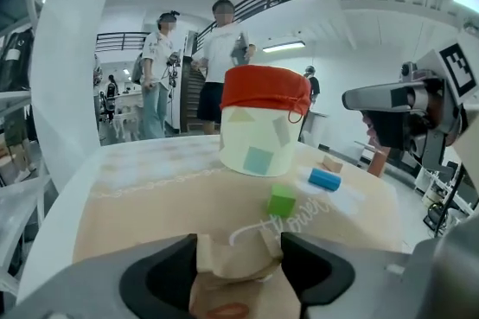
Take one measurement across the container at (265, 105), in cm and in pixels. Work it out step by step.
True size ≈ 14.9 cm
Edges: (222, 114), (301, 127)
Apparent size = √((301 - 222)² + (127 - 114)²) = 80 px
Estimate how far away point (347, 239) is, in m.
0.128
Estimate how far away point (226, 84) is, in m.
0.213
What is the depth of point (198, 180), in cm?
21.6
